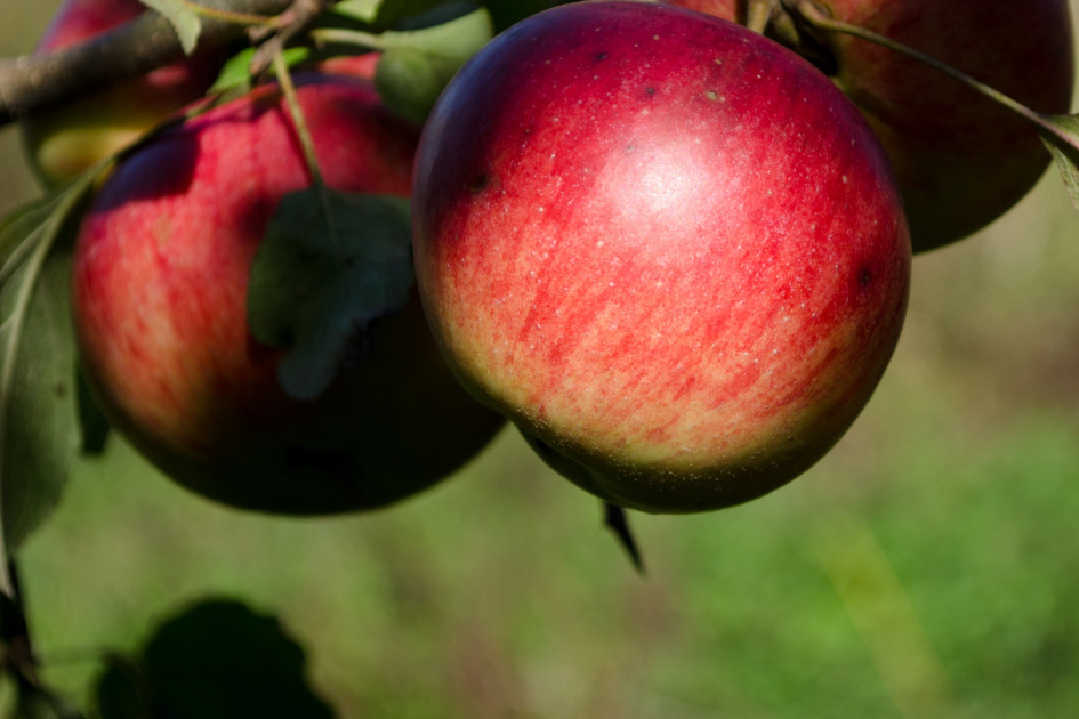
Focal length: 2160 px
the spot at pixel <666, 74> distance from lens = 12.6 in
camera depth of the ripe red apple @ <658, 252> = 12.4 in
the spot at pixel <330, 281> distance from viewpoint = 14.1 in
viewer distance to the spot at pixel <745, 287> = 12.4 in
distance the ripe red apple @ <658, 252> to the spot at pixel <745, 287> = 0.5 in
true distance the spot at pixel <666, 74> to the spot at pixel <455, 140> = 1.3 in
depth reading for the spot at pixel <455, 140> = 12.8 in
